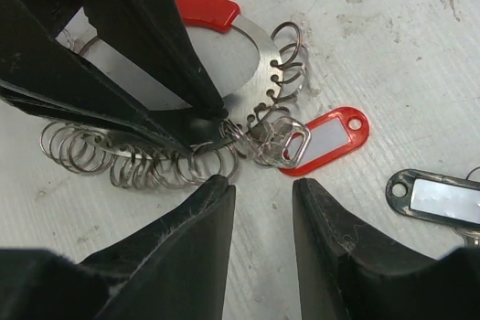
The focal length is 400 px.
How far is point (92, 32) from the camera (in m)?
0.23
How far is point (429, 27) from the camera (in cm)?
19.8
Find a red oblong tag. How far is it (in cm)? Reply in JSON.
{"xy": [348, 117], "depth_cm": 19.4}
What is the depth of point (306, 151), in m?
0.20
